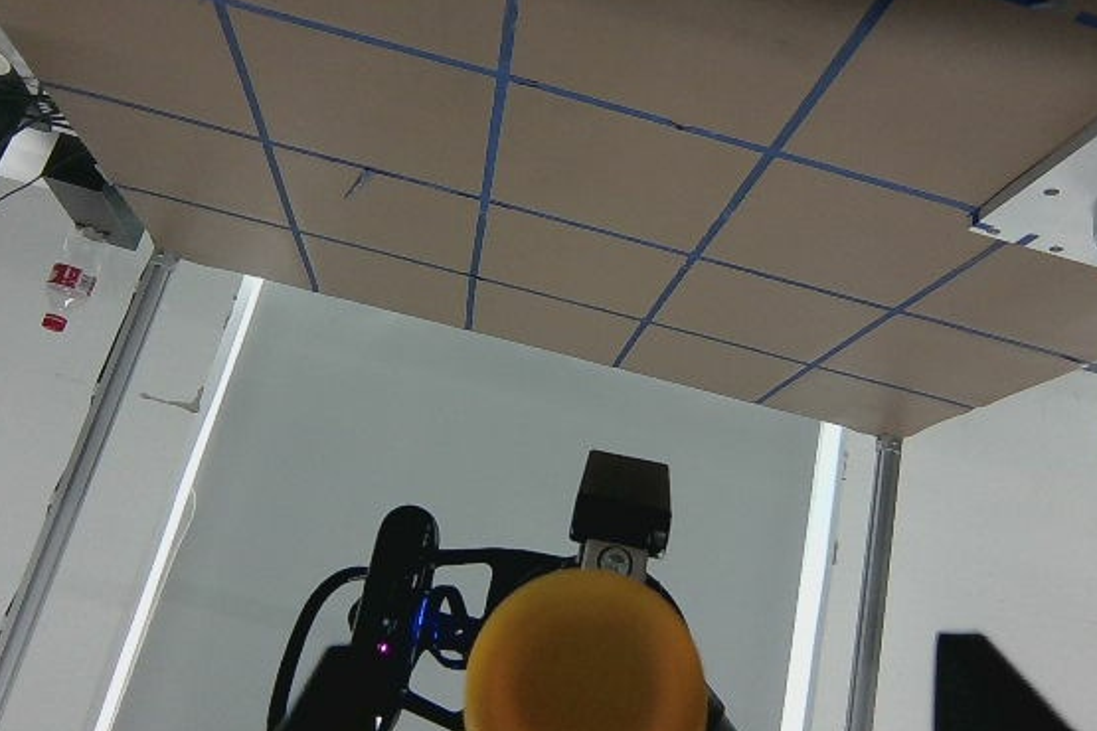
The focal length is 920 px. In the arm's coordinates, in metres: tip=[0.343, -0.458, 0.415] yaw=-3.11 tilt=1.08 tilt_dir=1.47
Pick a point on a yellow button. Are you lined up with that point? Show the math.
Yellow button: at (584, 668)
Spot straight below the gripper: above the image
Offset right in the image ≈ -0.011 m
Offset up in the image ≈ -0.001 m
Image right, in the arm's axes = (cos(yaw), sin(yaw)) = (cos(-3.11), sin(-3.11)) = (-1.000, -0.032)
Image up, in the arm's axes = (-sin(yaw), cos(yaw)) = (0.032, -1.000)
Move = offset right · image right + offset up · image up = -0.011 · (-1.000, -0.032) + (-0.001) · (0.032, -1.000) = (0.011, 0.001) m
Goal = tip + move = (0.343, -0.458) + (0.011, 0.001) = (0.354, -0.457) m
Distance to move = √(0.011² + 0.001²) = 0.011 m
Lined up (within 0.02 m)? 0.011 < 0.02, so yes
